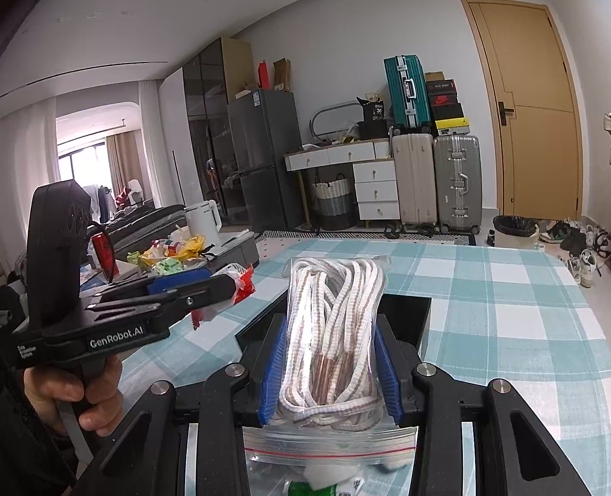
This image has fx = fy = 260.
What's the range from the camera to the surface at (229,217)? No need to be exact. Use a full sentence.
From the viewpoint of this photo, the surface at (229,217) is 3.2 m away.
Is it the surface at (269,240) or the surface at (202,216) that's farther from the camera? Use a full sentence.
Comparing the surface at (269,240) with the surface at (202,216), the object at greater depth is the surface at (269,240).
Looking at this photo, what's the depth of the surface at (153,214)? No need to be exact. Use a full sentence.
The distance between the lens and the surface at (153,214) is 1.8 m.
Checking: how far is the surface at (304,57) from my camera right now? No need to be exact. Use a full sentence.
The surface at (304,57) has a depth from the camera of 2.2 m.
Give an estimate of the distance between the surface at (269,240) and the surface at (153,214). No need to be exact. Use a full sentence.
The direct distance between the surface at (269,240) and the surface at (153,214) works out to 1.1 m.
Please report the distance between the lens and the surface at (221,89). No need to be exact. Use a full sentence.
From where the picture was taken, the surface at (221,89) is about 2.4 m away.
